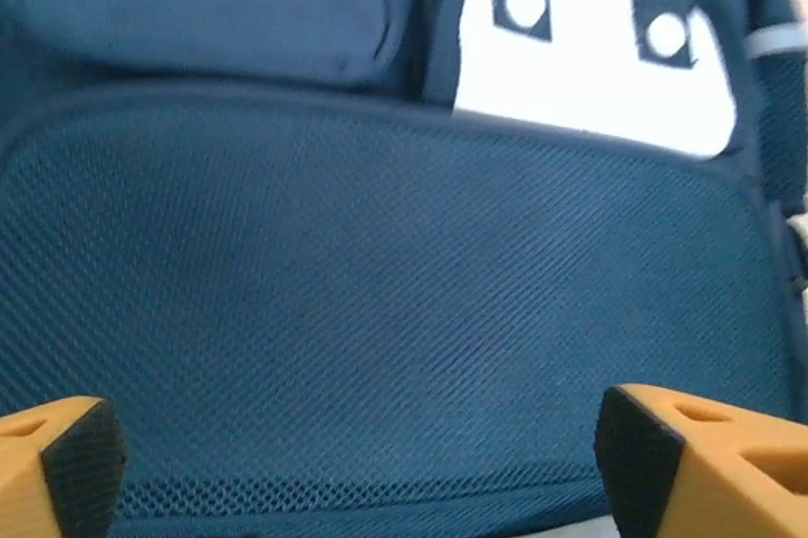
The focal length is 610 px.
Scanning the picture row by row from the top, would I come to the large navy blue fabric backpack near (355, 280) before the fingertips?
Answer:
yes
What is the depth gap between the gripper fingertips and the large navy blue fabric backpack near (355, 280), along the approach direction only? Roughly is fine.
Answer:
about 6 cm
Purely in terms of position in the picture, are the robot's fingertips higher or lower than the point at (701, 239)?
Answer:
lower
